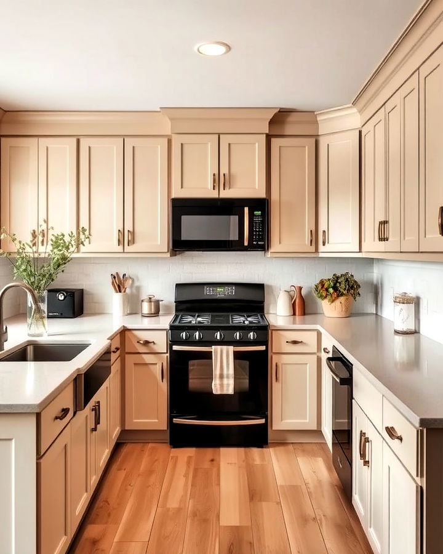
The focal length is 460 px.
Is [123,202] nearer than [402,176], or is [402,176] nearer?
[402,176]

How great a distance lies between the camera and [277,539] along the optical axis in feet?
7.16

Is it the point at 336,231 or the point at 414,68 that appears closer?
the point at 414,68

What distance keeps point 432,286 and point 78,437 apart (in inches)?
82.3

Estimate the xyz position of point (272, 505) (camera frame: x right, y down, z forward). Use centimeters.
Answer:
(28, 125, 249)

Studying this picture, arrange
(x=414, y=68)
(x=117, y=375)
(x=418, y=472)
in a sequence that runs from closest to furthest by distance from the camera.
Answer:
(x=418, y=472) < (x=414, y=68) < (x=117, y=375)

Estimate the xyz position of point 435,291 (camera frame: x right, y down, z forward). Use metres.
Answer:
(1.23, 0.08, 2.62)

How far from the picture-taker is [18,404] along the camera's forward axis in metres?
1.56

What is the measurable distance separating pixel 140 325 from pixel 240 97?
5.56 ft

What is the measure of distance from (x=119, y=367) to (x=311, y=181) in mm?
1937

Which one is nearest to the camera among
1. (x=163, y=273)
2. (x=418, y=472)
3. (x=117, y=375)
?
(x=418, y=472)

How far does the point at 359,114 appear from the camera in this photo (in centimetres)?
319

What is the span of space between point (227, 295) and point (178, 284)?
410 millimetres

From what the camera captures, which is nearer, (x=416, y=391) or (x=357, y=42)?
(x=416, y=391)

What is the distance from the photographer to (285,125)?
11.1 ft

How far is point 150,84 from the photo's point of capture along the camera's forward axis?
2.79m

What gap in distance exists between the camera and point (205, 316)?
3441 mm

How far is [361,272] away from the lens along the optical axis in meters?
3.75

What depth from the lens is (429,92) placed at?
197cm

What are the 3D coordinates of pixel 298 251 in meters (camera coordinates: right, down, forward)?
(0.58, -0.19, 3.42)

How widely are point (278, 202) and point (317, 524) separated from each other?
211cm

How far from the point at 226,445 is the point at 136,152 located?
2.23 metres

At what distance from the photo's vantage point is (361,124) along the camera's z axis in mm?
3193
